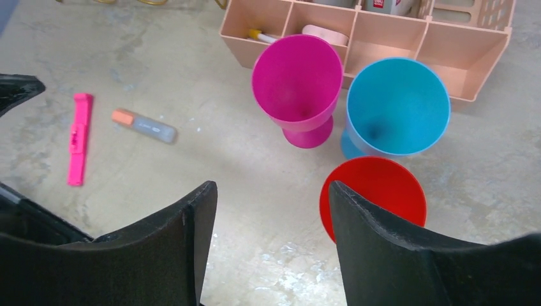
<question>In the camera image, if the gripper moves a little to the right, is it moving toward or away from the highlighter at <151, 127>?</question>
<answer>away from</answer>
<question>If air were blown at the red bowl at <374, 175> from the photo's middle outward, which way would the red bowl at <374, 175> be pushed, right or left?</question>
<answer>right</answer>
